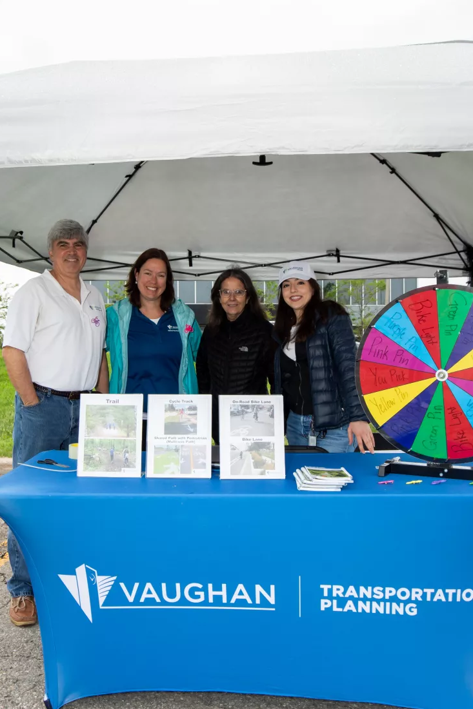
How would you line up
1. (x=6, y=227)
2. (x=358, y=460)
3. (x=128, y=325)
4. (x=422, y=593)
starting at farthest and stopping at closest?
(x=6, y=227) → (x=128, y=325) → (x=358, y=460) → (x=422, y=593)

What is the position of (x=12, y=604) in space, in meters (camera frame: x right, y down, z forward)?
(-1.06, 1.18, 2.87)

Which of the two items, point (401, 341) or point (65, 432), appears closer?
point (401, 341)

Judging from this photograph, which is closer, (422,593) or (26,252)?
(422,593)

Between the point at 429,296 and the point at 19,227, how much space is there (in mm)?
2789

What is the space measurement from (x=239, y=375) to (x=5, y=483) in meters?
1.31

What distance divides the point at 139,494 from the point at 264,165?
2254mm

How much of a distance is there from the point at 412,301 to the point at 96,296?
66.0 inches

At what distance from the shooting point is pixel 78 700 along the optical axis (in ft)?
7.27

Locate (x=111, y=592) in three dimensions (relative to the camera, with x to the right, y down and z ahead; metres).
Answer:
(-0.43, 0.82, 2.08)

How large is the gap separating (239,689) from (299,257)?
122 inches

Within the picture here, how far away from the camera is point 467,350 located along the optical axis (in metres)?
2.07

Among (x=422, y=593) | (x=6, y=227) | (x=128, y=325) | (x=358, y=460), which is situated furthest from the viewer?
(x=6, y=227)

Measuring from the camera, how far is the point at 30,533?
2055mm

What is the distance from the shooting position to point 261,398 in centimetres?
219

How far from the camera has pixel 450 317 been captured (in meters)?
2.09

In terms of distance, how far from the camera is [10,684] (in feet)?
7.72

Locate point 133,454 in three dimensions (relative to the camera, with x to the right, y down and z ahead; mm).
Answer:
(-377, 365, 2225)

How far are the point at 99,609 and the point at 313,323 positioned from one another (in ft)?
4.97

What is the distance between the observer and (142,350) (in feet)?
9.98

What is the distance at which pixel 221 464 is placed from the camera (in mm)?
2179

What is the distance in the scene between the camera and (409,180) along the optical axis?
3.62 meters

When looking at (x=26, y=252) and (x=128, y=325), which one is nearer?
(x=128, y=325)
